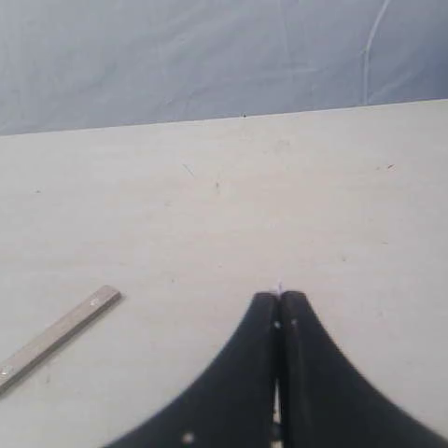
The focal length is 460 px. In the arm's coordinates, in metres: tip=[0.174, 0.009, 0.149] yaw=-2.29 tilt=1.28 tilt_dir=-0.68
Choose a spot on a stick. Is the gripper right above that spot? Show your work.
Stick: pixel (51, 341)
Going straight down, the gripper lands: below the picture
Offset right in the picture ≈ -0.190 m
Offset up in the picture ≈ 0.142 m
Picture right, in the arm's axes = (cos(yaw), sin(yaw)) = (cos(-2.29), sin(-2.29)) = (-0.659, -0.752)
Picture up, in the arm's axes = (-sin(yaw), cos(yaw)) = (0.752, -0.659)
Move = offset right × picture right + offset up × picture up = -0.190 × (-0.659, -0.752) + 0.142 × (0.752, -0.659) = (0.232, 0.049) m
New position = tip + move = (0.174, 0.009) + (0.232, 0.049) = (0.406, 0.058) m
Distance to move = √(0.232² + 0.049²) = 0.237 m
Lined up (within 0.02 m)? 0.237 ≥ 0.02, so no
